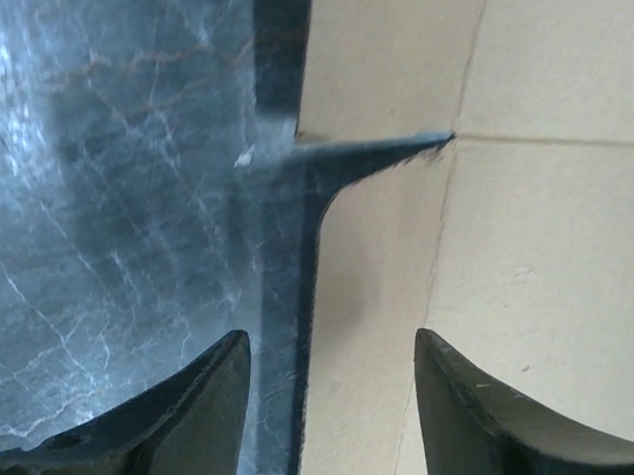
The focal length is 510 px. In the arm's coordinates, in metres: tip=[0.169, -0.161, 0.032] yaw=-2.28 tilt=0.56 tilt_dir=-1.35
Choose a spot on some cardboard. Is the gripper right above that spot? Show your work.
Cardboard: at (604, 253)
Going straight down, the gripper lands at: (304, 302)
Error right in the image ~ 0.127 m
Error up in the image ~ 0.000 m
Image right, in the arm's axes = (cos(yaw), sin(yaw)) = (cos(-2.28), sin(-2.28)) = (-0.651, -0.759)
Image up, in the arm's axes = (-sin(yaw), cos(yaw)) = (0.759, -0.651)
Move = error right * image right + error up * image up = 0.127 * (-0.651, -0.759) + 0.000 * (0.759, -0.651) = (-0.083, -0.096) m
Goal = tip + move = (0.169, -0.161) + (-0.083, -0.096) = (0.086, -0.257) m
Length of the move = sqrt((-0.083)**2 + (-0.096)**2) = 0.127 m
Lined up (within 0.02 m)? 0.127 >= 0.02, so no
